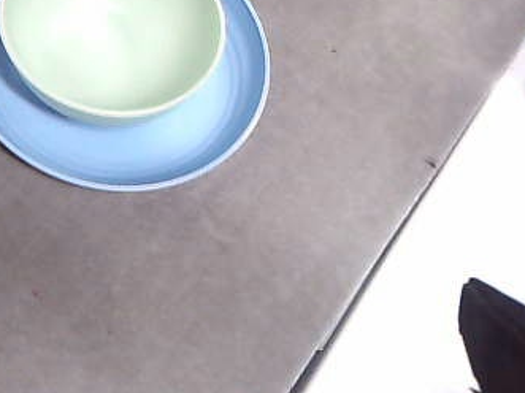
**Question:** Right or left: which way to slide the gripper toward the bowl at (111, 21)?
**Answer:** left

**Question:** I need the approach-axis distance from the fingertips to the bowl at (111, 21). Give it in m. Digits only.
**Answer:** 0.380

